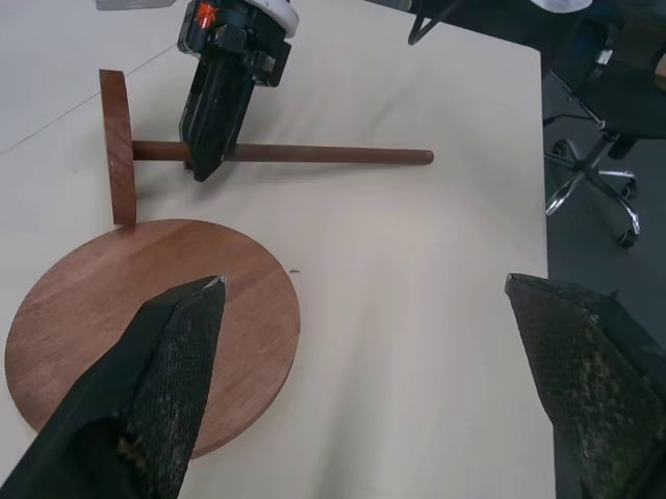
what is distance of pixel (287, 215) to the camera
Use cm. 28.6 cm
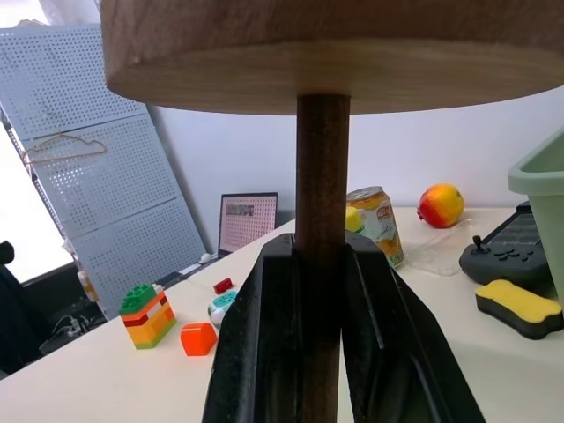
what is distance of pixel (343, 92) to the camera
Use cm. 7.3 cm
